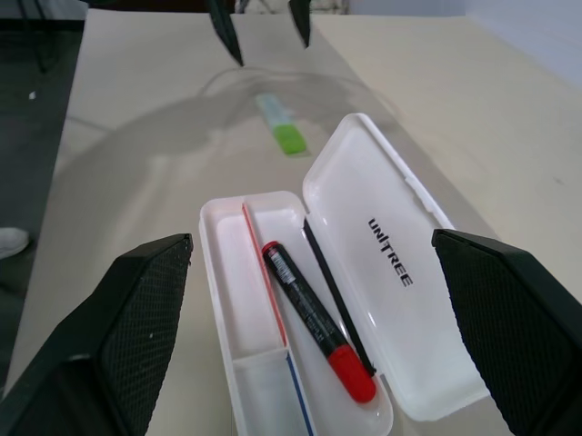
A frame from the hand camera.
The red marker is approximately sixteen millimetres in width.
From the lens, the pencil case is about two hundred twenty-six millimetres away.
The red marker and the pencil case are fifty-six millimetres apart.
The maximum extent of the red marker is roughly one hundred twenty-one millimetres.
